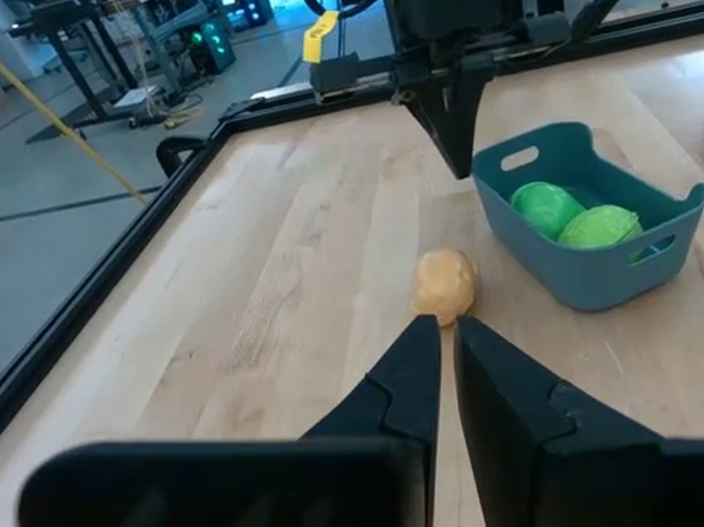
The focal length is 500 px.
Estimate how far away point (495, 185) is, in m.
0.389
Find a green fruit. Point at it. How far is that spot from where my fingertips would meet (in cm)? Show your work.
Where the fingertips would meet: at (449, 342), depth ≈ 11.0 cm
Green fruit: at (606, 226), depth ≈ 30.4 cm
Forward = object depth - fingertip depth = 30.4 - 11.0 = 19.4 cm
Right of the fingertips ≈ 11.4 cm
Down from the fingertips ≈ -3.7 cm
Total distance = √(forward² + right² + down²) = √(19.4² + 11.4² + (-3.7)²) = 22.8 cm
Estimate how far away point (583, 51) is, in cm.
65.3
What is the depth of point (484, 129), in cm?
55.7
